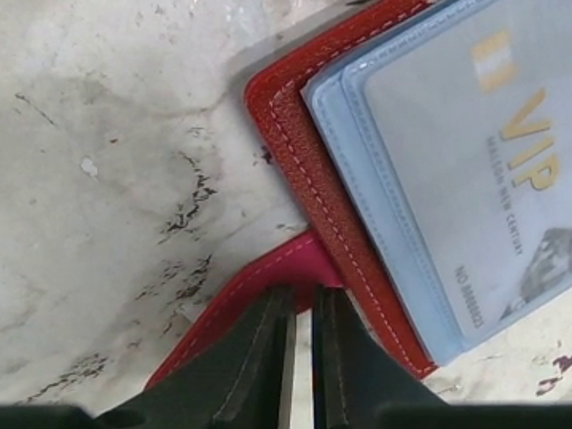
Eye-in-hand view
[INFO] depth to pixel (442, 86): 12.0 cm.
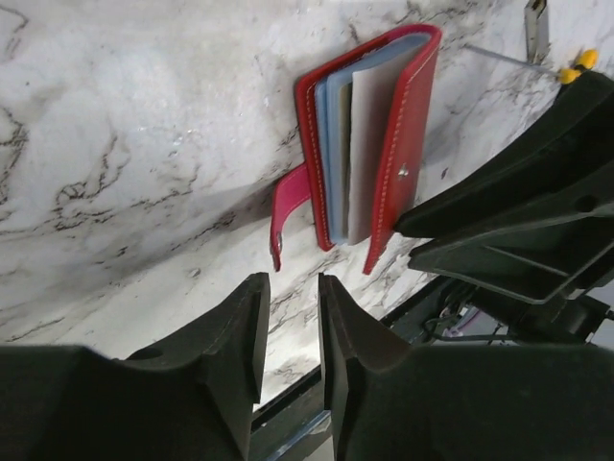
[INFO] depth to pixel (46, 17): 9.4 cm.
